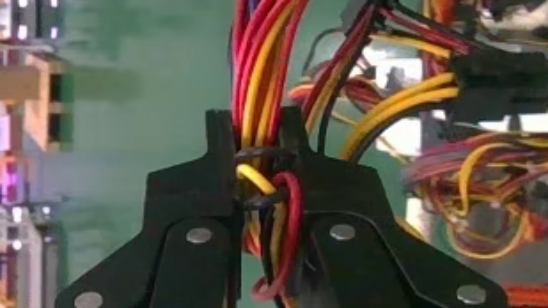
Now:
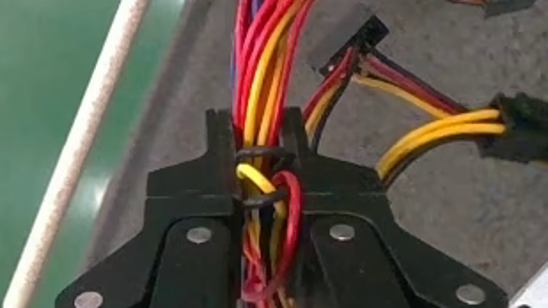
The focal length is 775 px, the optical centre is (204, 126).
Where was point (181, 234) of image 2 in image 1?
on the gripper
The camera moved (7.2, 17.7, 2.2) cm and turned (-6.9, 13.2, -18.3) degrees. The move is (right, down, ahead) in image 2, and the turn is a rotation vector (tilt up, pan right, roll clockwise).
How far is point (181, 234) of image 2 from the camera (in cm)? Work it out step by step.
In image 1: it moves with the camera, so can't triangulate
Depth: about 12.7 cm
